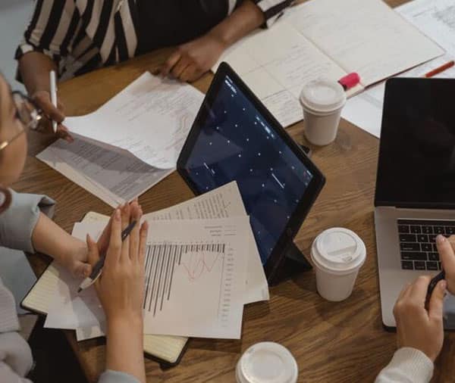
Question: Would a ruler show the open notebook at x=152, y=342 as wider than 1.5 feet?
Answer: no

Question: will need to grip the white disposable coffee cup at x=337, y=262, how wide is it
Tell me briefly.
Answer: About 0.2 feet across.

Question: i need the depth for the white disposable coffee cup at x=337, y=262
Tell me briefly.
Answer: Estimated at 4.0 feet.

